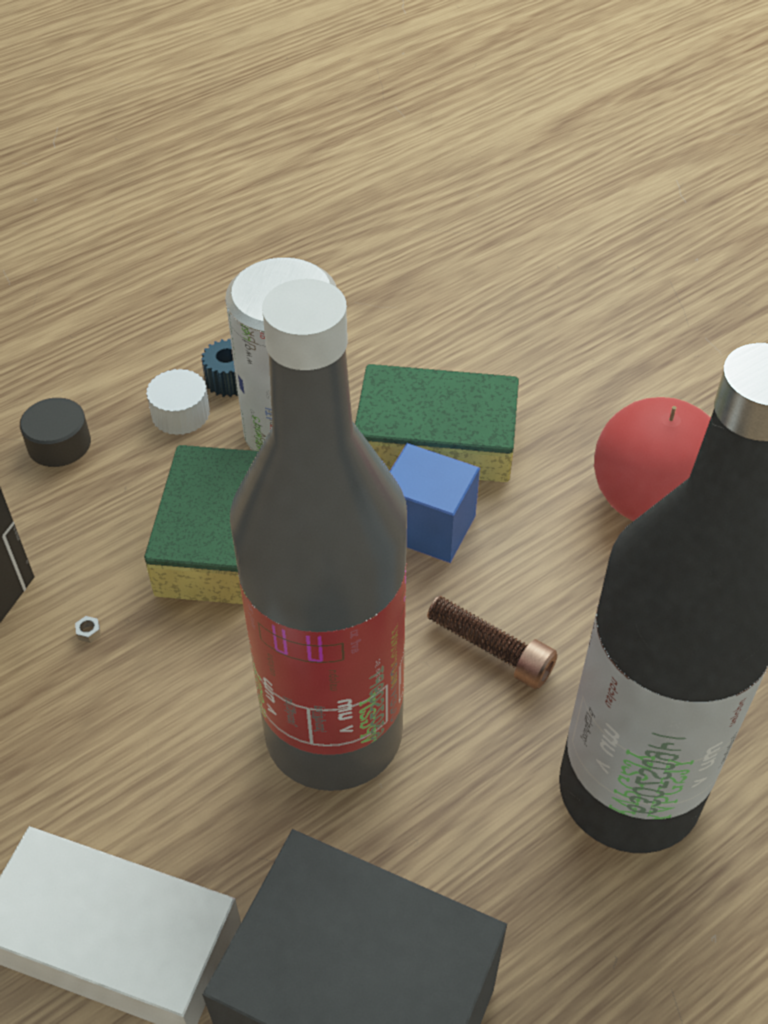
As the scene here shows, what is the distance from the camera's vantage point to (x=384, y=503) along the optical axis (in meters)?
0.497

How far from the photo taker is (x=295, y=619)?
0.517m

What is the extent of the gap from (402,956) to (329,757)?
132 mm

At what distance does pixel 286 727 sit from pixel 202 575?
0.432ft

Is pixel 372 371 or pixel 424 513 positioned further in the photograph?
pixel 372 371

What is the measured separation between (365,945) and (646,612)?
7.08 inches

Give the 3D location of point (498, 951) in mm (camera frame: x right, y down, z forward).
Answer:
(48, 186, 509)

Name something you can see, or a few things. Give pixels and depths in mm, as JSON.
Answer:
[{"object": "block", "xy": [436, 500], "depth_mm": 703}, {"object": "bolt", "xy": [496, 642], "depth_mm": 675}]

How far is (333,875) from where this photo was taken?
518 mm

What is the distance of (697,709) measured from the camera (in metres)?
0.504

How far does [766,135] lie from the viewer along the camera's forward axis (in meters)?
1.020

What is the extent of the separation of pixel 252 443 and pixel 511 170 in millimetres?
368

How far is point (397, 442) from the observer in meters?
0.755

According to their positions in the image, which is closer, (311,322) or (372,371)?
(311,322)

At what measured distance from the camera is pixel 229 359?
82.9 centimetres

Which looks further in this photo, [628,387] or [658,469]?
[628,387]

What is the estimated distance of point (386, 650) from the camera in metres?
0.557

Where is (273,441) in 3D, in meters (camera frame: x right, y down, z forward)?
(-0.044, -0.028, 0.476)
